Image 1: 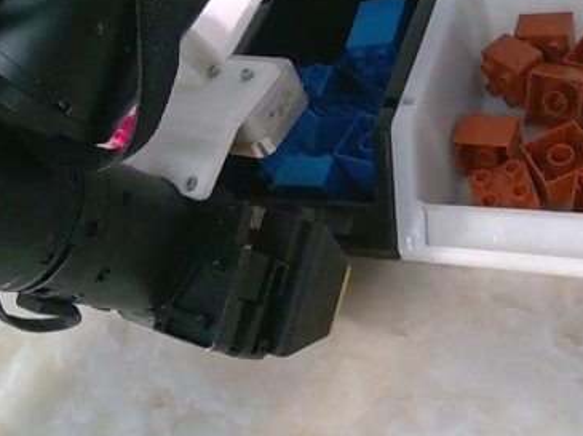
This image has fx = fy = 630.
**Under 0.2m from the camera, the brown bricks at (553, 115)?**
no

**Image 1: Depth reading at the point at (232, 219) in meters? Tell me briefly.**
The point at (232, 219) lies at roughly 0.252m from the camera.

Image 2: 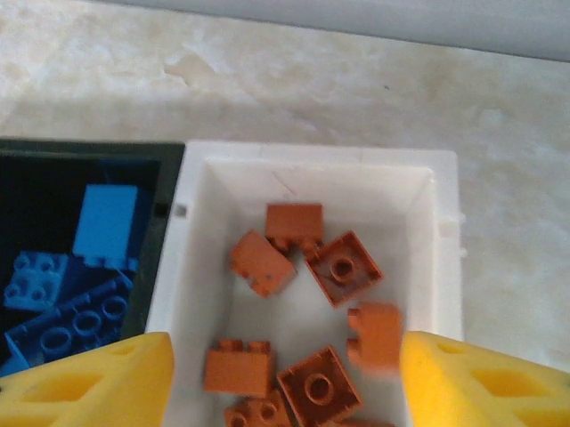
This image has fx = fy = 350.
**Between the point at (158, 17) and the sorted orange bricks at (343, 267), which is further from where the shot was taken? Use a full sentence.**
Given the sorted orange bricks at (343, 267) and the point at (158, 17), the farther one from the lens is the point at (158, 17).

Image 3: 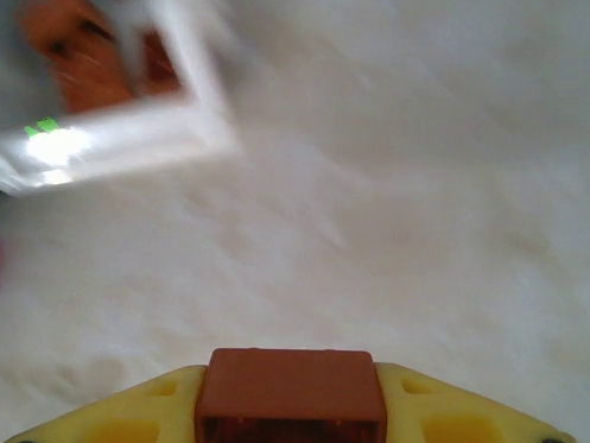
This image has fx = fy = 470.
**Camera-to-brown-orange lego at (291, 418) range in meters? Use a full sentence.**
The brown-orange lego at (291, 418) has a depth from the camera of 0.071m.

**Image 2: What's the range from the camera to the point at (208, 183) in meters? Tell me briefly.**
Measured from the camera, the point at (208, 183) is 0.166m away.

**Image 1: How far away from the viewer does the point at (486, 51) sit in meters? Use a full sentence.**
Relative to the camera, the point at (486, 51) sits at a depth of 0.358m.

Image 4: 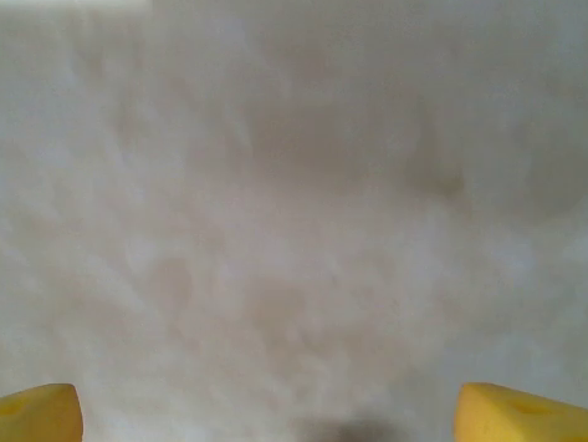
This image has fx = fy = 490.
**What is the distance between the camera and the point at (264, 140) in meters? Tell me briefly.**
From the lens, the point at (264, 140) is about 0.198m away.

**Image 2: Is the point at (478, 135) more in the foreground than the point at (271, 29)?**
yes

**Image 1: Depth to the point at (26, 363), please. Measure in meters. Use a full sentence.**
The distance from the camera to the point at (26, 363) is 0.428m.

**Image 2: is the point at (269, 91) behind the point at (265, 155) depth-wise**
yes

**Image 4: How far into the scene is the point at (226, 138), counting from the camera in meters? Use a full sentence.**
The distance between the lens and the point at (226, 138) is 0.198m.

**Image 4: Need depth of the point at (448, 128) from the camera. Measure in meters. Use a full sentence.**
Along the camera's viewing axis, the point at (448, 128) is 0.196m out.

